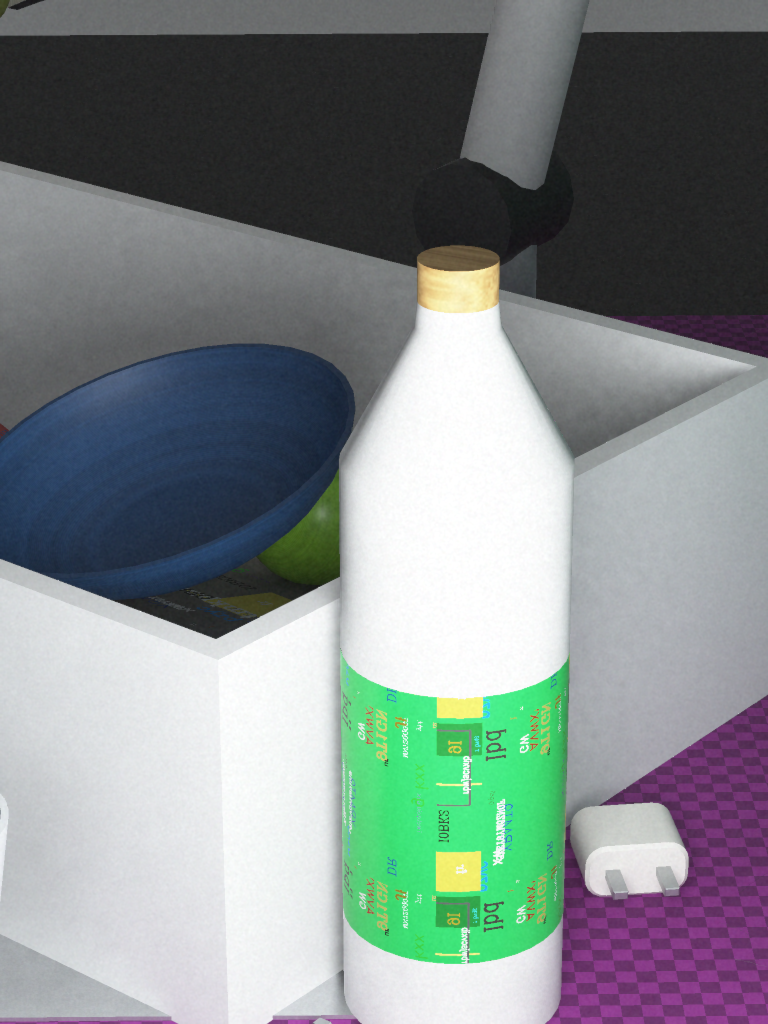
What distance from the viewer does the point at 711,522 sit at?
1.328 m

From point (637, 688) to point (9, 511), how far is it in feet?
0.974

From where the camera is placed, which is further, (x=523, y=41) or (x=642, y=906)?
(x=523, y=41)

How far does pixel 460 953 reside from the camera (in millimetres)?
1112

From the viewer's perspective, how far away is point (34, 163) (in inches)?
193.87

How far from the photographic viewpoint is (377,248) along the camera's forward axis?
4.495m

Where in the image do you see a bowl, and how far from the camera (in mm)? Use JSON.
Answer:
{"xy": [172, 467], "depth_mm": 1345}

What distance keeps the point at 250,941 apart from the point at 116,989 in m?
0.075

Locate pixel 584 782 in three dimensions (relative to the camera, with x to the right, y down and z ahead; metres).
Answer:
(0.090, 0.122, 1.298)

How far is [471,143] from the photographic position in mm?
1679

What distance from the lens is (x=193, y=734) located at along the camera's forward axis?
3.576 feet

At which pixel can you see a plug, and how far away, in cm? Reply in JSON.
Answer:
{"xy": [629, 850], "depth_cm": 123.0}

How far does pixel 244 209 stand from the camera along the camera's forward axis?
4682 mm

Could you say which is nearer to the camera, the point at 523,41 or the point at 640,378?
the point at 640,378

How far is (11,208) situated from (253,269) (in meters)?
0.185

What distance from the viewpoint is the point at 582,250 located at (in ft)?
14.708

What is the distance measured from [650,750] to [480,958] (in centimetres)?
24.8

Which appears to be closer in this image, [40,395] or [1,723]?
[1,723]

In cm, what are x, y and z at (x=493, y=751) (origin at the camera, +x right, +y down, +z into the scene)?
(4.1, 9.0, 107.9)
